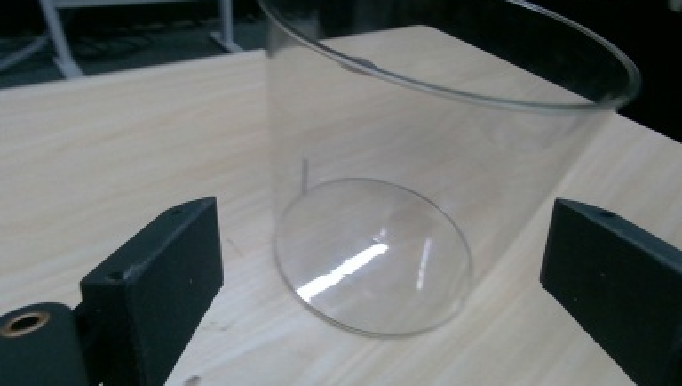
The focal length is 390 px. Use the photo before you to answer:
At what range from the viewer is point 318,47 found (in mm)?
122

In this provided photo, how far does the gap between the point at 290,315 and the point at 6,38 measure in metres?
2.303

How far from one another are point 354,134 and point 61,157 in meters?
0.270

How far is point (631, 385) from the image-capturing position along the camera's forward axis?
8.73 inches

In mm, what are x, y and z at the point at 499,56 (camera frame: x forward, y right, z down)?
(209, 87, -75)

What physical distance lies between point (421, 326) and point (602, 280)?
0.149 meters

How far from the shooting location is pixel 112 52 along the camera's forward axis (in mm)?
1824

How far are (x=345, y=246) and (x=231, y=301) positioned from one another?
0.309ft

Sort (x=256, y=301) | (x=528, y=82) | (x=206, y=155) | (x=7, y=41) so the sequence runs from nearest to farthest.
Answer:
(x=528, y=82)
(x=256, y=301)
(x=206, y=155)
(x=7, y=41)

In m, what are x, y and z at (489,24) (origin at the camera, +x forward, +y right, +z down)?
(0.209, 0.082, -0.093)

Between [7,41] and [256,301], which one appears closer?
[256,301]

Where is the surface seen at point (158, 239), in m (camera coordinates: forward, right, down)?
(0.070, -0.033, 0.008)

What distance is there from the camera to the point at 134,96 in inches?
14.61

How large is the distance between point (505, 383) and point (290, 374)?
0.391 ft

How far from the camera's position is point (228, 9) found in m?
1.906

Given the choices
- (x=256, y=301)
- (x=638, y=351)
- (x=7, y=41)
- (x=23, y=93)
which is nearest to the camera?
(x=638, y=351)

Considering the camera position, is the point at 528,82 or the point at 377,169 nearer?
the point at 377,169

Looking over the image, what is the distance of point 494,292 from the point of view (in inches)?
10.21

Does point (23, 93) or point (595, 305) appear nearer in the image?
point (595, 305)

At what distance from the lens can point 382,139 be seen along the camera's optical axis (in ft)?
0.423

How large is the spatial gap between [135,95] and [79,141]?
0.084 m

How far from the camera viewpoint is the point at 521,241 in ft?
0.987

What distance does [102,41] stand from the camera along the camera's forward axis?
1885mm
